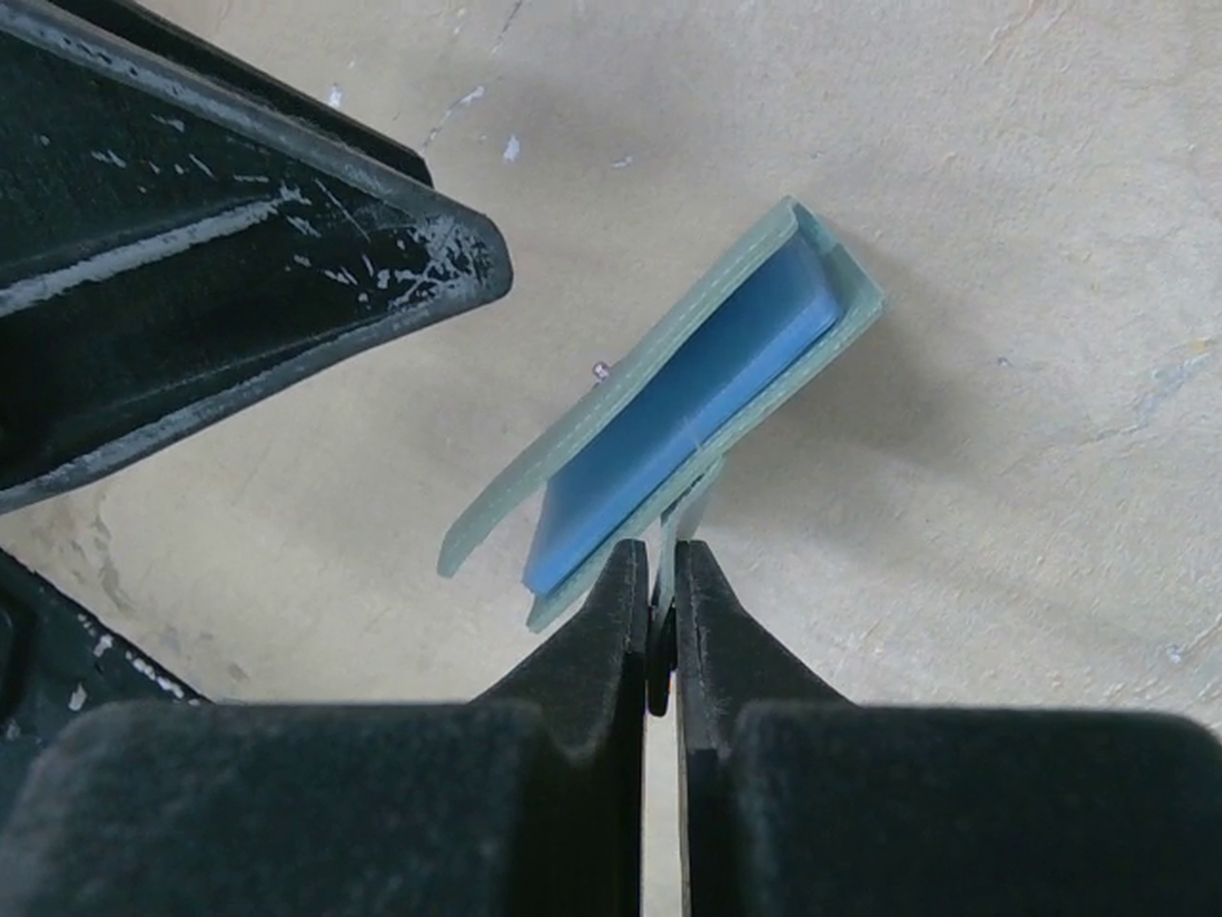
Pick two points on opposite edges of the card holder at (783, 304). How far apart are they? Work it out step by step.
Physical size ≈ 2.9 cm
Edge pixels: (610, 376), (711, 480)
Apparent size = √((711 − 610)² + (480 − 376)²) = 145 px
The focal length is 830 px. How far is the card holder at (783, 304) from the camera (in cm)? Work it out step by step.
Distance from the camera = focal length × physical size / apparent size = 830 × 2.9 / 145 = 16.6 cm
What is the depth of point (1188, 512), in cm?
19.1
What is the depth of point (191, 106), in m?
0.105
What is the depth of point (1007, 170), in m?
0.198
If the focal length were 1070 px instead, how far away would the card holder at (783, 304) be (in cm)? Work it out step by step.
Distance from the camera = focal length × physical size / apparent size = 1070 × 2.9 / 145 = 21.4 cm
